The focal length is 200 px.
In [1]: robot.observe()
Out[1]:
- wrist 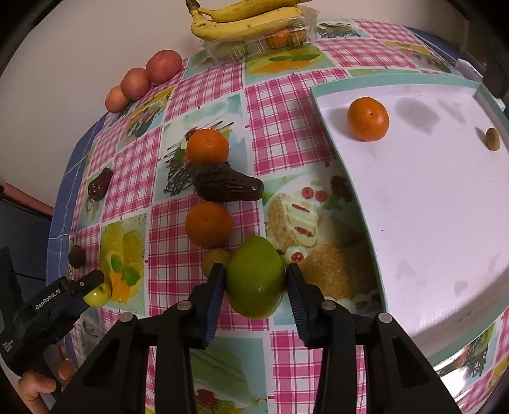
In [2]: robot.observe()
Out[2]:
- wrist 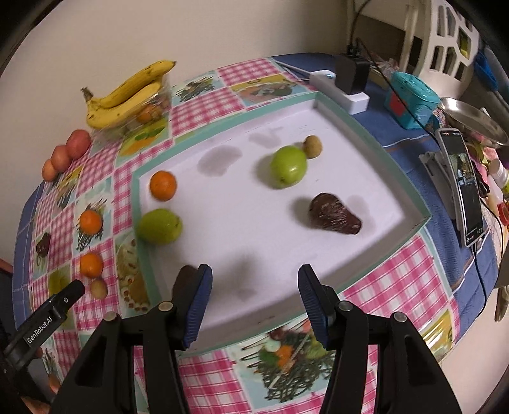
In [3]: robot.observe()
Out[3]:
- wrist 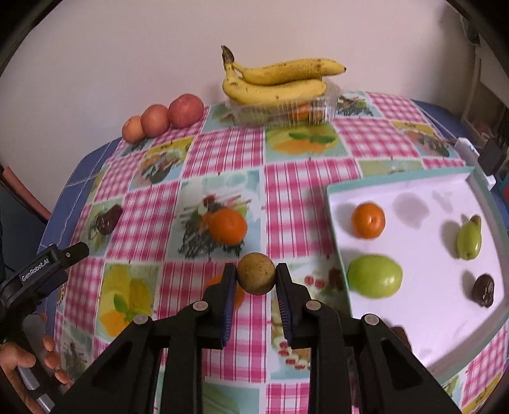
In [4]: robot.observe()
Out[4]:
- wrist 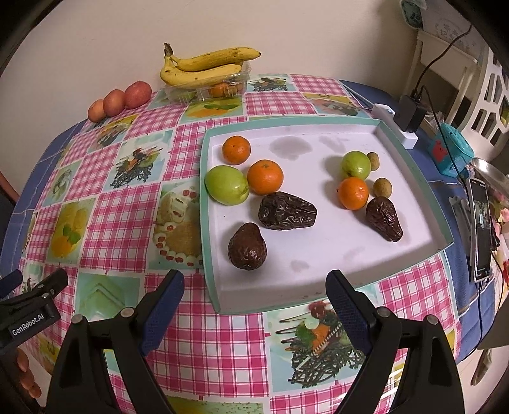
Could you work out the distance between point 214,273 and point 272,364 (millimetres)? approx. 101 millimetres
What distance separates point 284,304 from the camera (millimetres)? approx. 165 millimetres
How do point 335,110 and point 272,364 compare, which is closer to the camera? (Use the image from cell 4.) point 272,364
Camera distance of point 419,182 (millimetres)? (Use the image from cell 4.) approx. 206 millimetres
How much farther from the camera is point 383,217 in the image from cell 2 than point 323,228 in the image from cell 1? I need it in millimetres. 48 millimetres
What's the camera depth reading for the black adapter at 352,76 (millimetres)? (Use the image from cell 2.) approx. 211 millimetres
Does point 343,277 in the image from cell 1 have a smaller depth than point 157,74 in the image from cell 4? yep
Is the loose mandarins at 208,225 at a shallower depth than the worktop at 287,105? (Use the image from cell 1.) yep
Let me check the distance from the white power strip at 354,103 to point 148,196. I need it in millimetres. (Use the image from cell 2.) approx. 344 millimetres
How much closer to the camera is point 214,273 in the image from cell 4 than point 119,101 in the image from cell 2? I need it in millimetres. 107 millimetres
